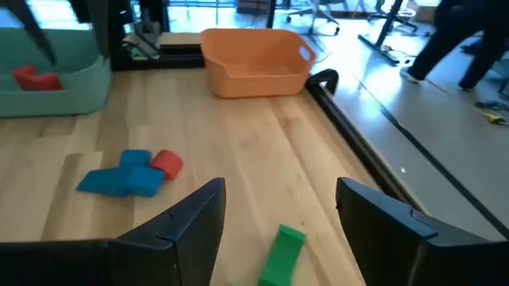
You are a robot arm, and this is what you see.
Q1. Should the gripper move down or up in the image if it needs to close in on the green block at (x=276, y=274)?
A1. Down

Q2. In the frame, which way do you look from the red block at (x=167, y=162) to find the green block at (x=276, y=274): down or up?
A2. Down

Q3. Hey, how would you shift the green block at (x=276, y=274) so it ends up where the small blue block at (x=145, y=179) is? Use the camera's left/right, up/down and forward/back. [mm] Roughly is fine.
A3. 148 millimeters to the left, 80 millimeters up, 62 millimeters forward

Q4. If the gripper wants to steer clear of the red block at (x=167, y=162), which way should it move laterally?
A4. Right

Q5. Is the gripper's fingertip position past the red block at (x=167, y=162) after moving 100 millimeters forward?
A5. No

